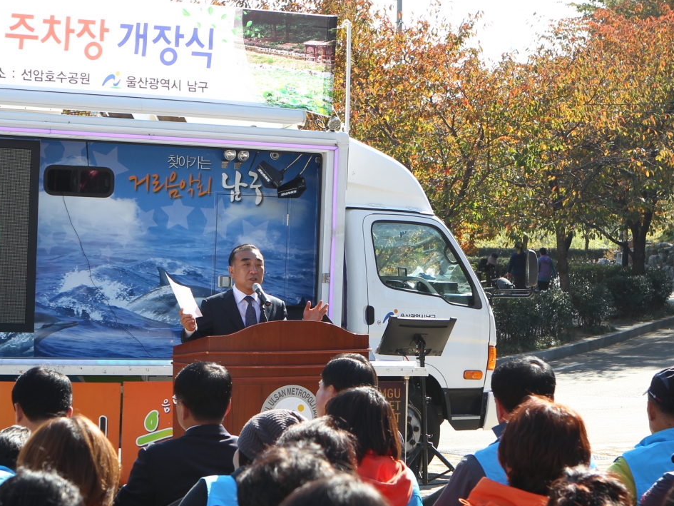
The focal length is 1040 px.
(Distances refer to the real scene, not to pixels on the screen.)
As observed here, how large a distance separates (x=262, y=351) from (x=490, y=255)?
26.0 metres

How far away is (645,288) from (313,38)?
1973 centimetres

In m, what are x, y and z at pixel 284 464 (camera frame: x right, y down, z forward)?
(-0.13, 0.52, 2.54)

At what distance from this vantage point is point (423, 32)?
17.3m

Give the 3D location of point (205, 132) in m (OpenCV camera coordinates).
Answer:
(-0.99, -0.91, 7.83)

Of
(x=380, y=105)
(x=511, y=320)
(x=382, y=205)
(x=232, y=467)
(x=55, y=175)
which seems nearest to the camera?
(x=232, y=467)

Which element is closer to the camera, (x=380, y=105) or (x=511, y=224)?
(x=380, y=105)

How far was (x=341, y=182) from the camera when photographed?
8.28 m

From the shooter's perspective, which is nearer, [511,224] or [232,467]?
[232,467]

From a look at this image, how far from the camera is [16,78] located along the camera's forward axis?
294 inches

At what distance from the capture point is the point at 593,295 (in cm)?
2344

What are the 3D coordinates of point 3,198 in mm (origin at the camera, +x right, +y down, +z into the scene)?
(-2524, -413, 7732)

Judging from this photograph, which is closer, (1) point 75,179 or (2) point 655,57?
(1) point 75,179

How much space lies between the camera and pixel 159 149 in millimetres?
8406

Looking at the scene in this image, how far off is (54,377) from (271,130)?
392cm

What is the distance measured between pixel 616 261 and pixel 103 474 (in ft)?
154

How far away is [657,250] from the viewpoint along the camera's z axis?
47031 mm

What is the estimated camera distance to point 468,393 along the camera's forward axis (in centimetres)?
959

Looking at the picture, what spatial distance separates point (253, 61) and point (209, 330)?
230 cm

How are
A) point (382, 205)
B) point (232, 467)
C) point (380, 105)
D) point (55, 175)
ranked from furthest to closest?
point (380, 105) → point (382, 205) → point (55, 175) → point (232, 467)

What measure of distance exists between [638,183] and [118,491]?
66.0 feet

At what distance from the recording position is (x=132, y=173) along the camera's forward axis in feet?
27.3

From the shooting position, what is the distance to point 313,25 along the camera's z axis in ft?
27.9
